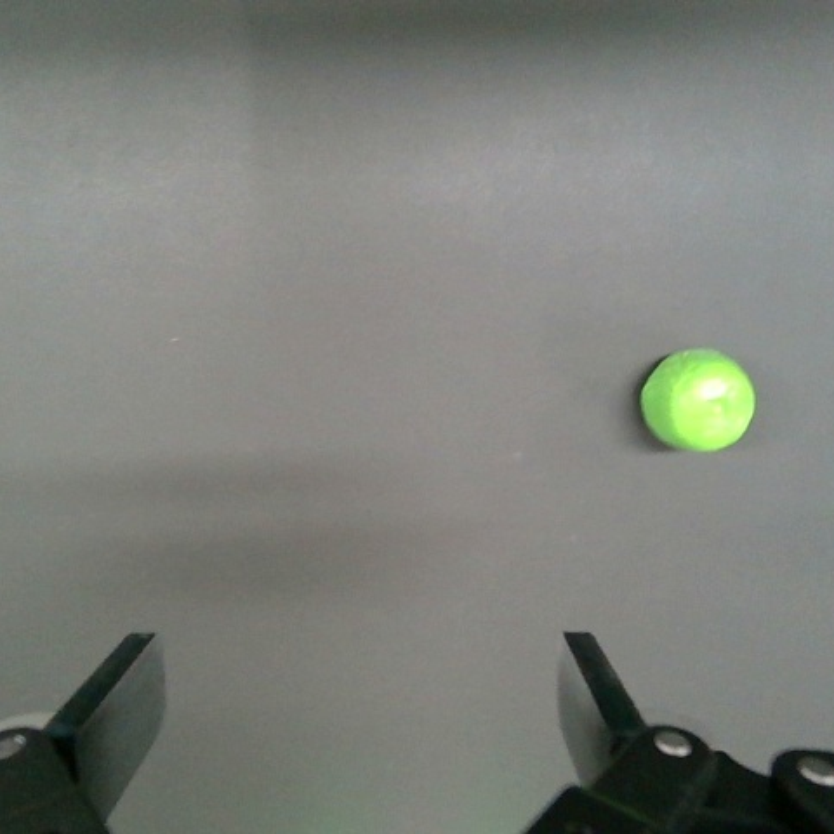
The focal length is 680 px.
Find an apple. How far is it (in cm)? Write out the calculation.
Position in the image: (699, 400)
Endpoints: (698, 348), (698, 450)
Span in pixels = 450 − 348 = 102 px
True span ≈ 7.5 cm
Distance = focal length × true span / span in pixels = 680 × 7.5 / 102 = 50.0 cm
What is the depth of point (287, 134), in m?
0.499
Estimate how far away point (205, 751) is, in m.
0.615
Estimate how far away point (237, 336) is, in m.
0.532
